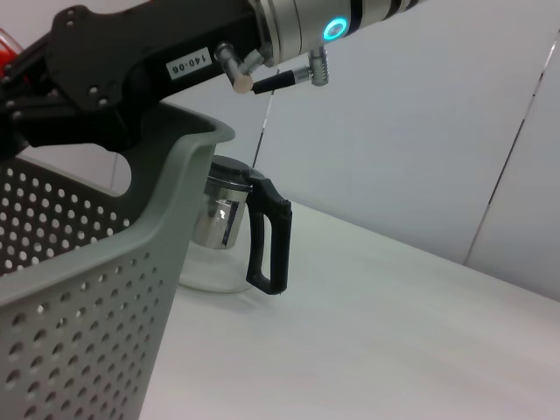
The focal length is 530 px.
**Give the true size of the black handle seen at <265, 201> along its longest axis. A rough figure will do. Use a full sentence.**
The true length of the black handle seen at <265, 201>, not its pixel size, is 108 mm.

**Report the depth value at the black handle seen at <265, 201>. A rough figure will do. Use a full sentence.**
Looking through the camera, the black handle seen at <265, 201> is about 484 mm away.

